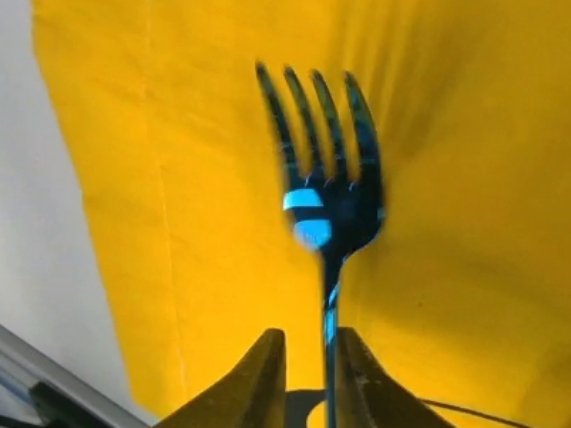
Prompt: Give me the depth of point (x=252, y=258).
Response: About 17.3 cm from the camera.

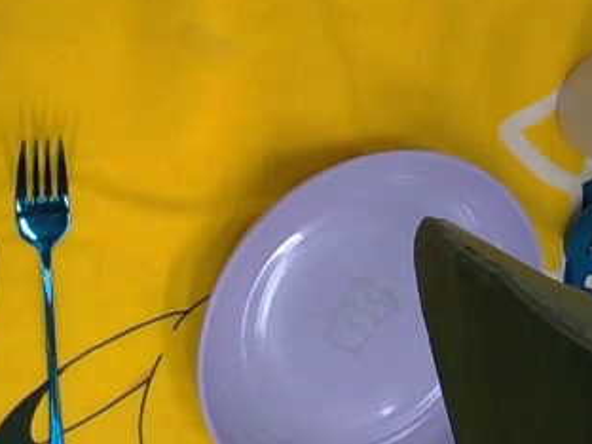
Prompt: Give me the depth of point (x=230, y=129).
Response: About 34.8 cm from the camera.

